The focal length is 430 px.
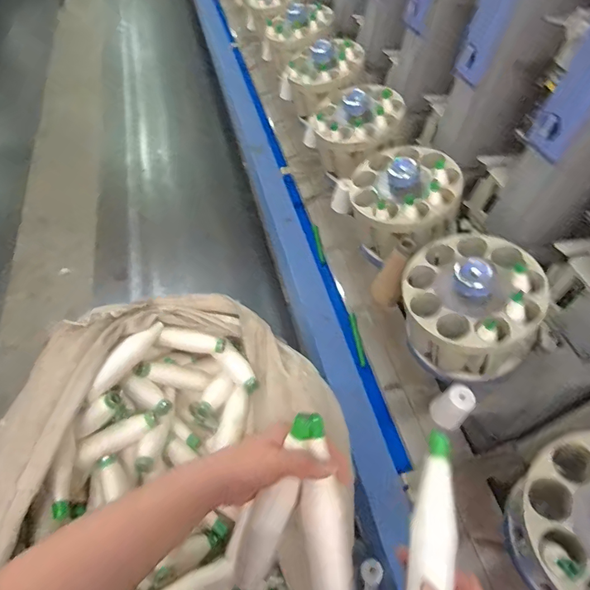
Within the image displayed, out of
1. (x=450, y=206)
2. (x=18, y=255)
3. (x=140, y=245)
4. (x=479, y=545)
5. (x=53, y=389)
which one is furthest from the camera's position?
(x=140, y=245)

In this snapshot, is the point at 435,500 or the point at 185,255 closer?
the point at 435,500

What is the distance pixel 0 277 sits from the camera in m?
1.633

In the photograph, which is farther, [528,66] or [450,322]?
[528,66]

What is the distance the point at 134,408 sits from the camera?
0.673 m

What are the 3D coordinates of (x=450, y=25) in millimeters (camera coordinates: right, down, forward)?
(433, -750, 1195)

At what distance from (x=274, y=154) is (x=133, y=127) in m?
0.782

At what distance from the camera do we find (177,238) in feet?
6.664

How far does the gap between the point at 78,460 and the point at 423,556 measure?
0.478m

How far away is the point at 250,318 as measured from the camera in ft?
2.447

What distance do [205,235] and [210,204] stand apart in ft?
0.500

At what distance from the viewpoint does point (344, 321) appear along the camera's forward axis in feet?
4.771

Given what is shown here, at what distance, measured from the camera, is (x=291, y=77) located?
134.5 centimetres

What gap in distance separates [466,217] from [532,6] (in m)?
0.471

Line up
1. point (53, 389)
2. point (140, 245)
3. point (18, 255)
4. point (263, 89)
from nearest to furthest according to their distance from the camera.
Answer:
point (53, 389) < point (18, 255) < point (140, 245) < point (263, 89)

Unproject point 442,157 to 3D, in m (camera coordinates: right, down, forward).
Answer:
(0.323, -0.303, 0.947)

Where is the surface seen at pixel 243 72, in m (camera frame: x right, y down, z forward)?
(-0.298, -1.273, 2.448)

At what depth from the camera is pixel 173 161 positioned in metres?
2.118

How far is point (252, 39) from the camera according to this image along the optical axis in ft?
7.880

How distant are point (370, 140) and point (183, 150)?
1379 mm

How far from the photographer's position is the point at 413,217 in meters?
0.944

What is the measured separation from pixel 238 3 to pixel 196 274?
4.432 feet

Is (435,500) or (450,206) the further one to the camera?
(450,206)
